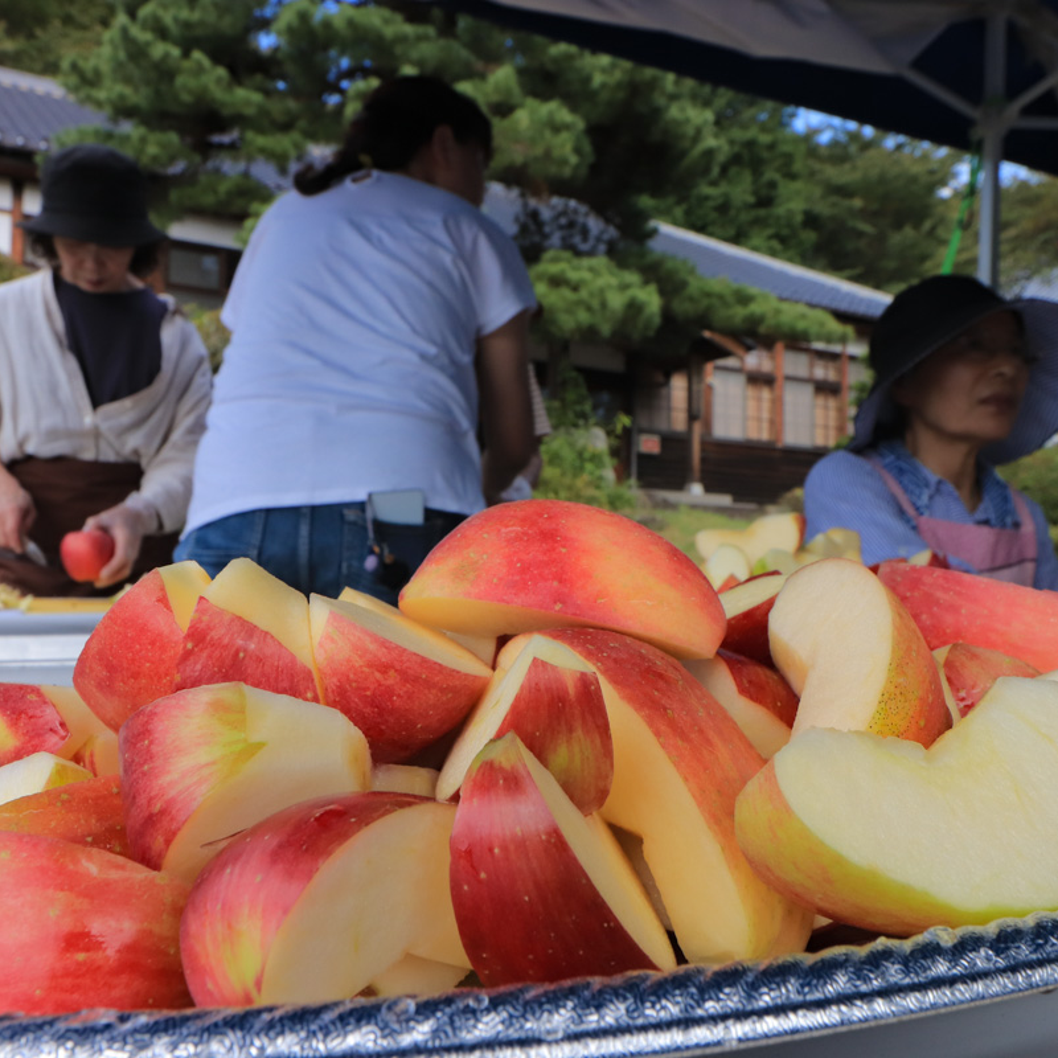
Question: Do you think the blue jeans at x=318, y=548 or the spot at pixel x=150, y=745 is closer to the camera? Use a full sentence.
Answer: Of the blue jeans at x=318, y=548 and the spot at pixel x=150, y=745, the one in front from the camera's view is the spot at pixel x=150, y=745.

Question: Estimate depth: the woman wearing black hat at x=80, y=389. (Unit: metres) Use a full sentence.
Answer: Looking through the camera, the woman wearing black hat at x=80, y=389 is about 2.5 meters away.

Question: If I'm looking through this camera, how far away is the person in background at x=366, y=357? (Unit: metres) Use a full sentence.
Answer: Relative to the camera, the person in background at x=366, y=357 sits at a depth of 1.6 meters.

Question: Where along the depth axis is the spot at pixel x=771, y=811, counting from the camera? (Unit: metres) Use a full sentence.
Answer: As far as I can tell, the spot at pixel x=771, y=811 is 0.5 meters from the camera.

Question: What's the distance to the spot at pixel x=0, y=884 from the camera position? (Unit: metres) Use a full sentence.
Answer: The spot at pixel x=0, y=884 appears at a camera distance of 0.5 meters.

Question: More than 1.1 meters between the camera and the spot at pixel x=273, y=368? Yes or no?
Answer: Yes.

